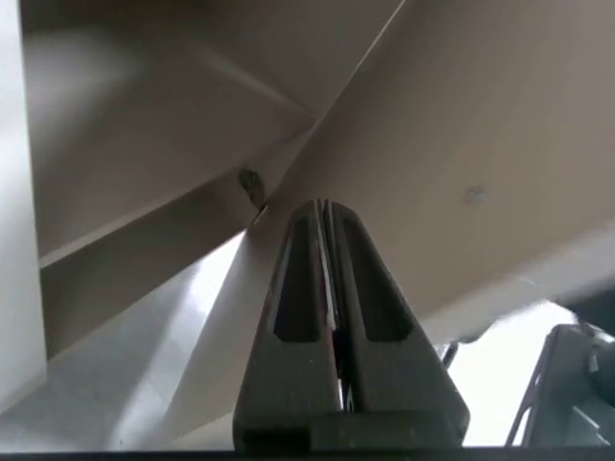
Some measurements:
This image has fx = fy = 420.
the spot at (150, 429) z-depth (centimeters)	63.7
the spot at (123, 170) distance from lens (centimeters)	38.1
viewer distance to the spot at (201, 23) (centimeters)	54.9
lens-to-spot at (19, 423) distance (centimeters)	55.6
